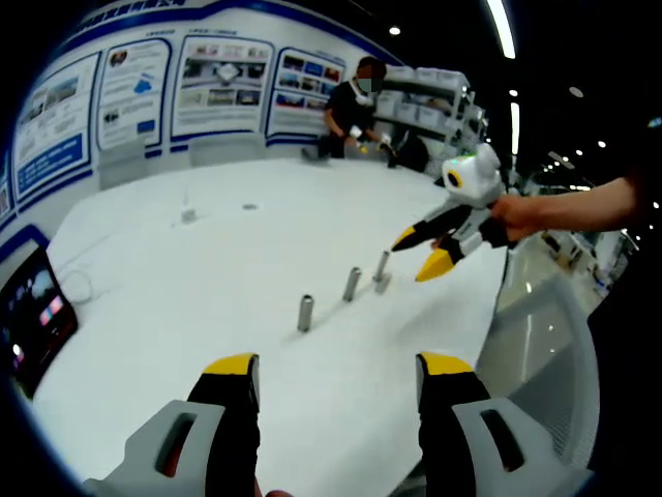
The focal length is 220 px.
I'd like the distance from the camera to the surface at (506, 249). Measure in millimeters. 662
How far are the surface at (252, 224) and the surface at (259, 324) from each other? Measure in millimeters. 275
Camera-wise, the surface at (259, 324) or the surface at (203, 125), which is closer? surface at (259, 324)
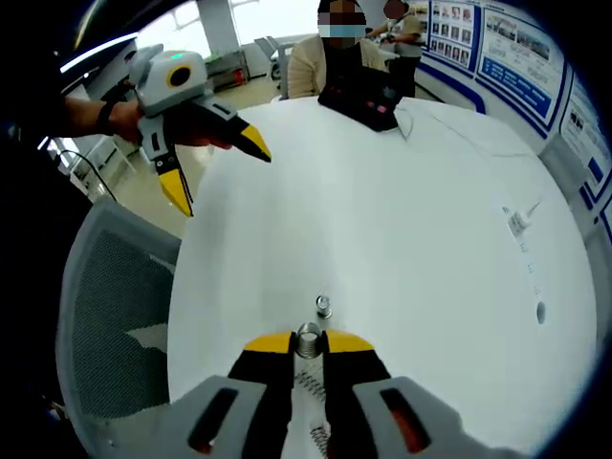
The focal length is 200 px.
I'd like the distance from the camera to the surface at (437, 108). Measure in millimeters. 455
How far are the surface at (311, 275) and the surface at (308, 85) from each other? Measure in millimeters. 800
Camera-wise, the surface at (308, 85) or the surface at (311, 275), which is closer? surface at (311, 275)
